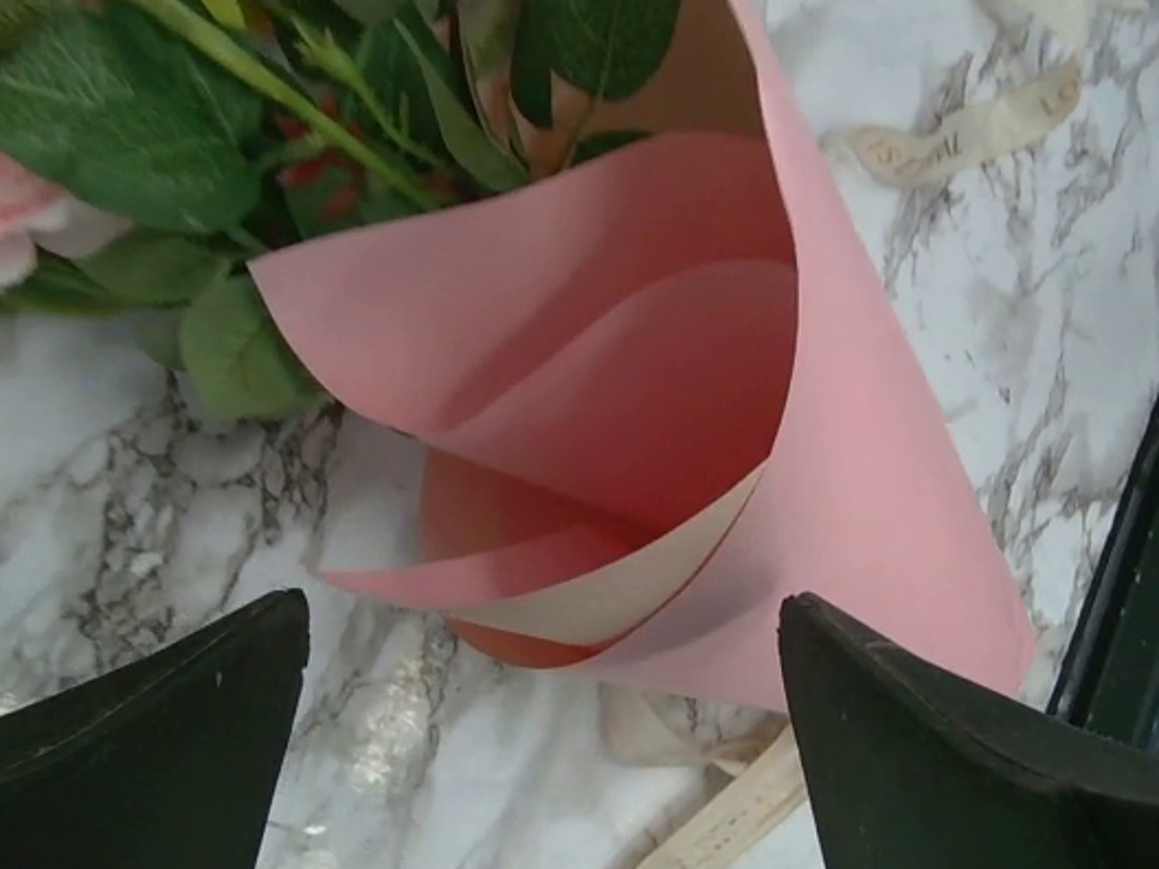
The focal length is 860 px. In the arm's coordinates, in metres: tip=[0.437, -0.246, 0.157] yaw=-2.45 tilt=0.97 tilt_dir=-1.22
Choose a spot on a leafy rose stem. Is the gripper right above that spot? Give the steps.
Leafy rose stem: pixel (198, 31)
Going straight down, the gripper lands at: (539, 612)
Gap right in the picture ≈ -0.053 m
Gap up in the picture ≈ 0.116 m
Picture right, in the arm's axes = (cos(yaw), sin(yaw)) = (cos(-2.45), sin(-2.45)) = (-0.770, -0.638)
Picture up, in the arm's axes = (-sin(yaw), cos(yaw)) = (0.638, -0.770)
Move = gap right × picture right + gap up × picture up = -0.053 × (-0.770, -0.638) + 0.116 × (0.638, -0.770) = (0.115, -0.056) m
Goal = tip + move = (0.437, -0.246) + (0.115, -0.056) = (0.552, -0.302) m
Distance to move = √(0.115² + (-0.056)²) = 0.128 m
Lined up (within 0.02 m)? 0.128 ≥ 0.02, so no
